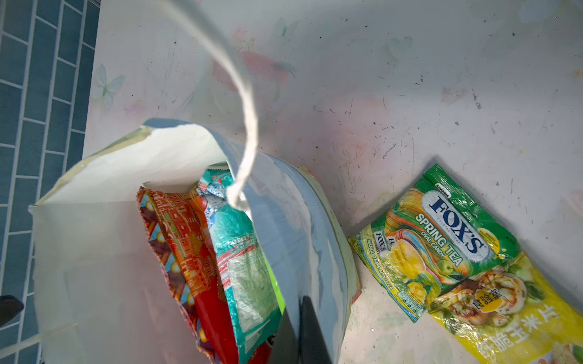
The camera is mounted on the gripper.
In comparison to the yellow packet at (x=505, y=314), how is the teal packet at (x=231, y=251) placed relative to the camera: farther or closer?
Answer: closer
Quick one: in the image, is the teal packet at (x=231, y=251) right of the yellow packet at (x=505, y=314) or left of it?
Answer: left
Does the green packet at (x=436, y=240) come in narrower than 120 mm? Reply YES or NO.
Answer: NO
